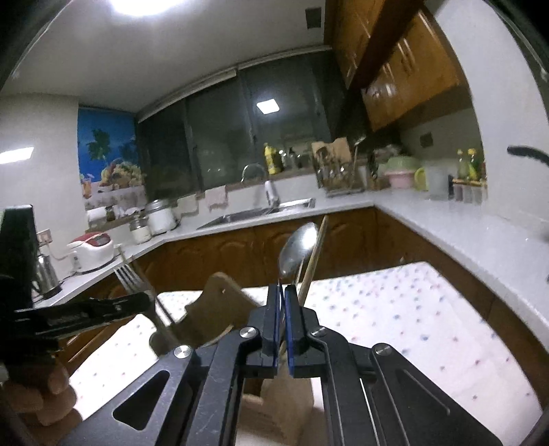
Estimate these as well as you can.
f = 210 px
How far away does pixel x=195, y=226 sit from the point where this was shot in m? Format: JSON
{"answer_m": 1.57}
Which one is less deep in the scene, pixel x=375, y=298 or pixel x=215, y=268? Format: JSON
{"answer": "pixel x=375, y=298"}
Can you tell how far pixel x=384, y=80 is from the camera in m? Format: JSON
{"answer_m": 0.91}
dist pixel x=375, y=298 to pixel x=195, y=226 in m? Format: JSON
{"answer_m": 1.48}
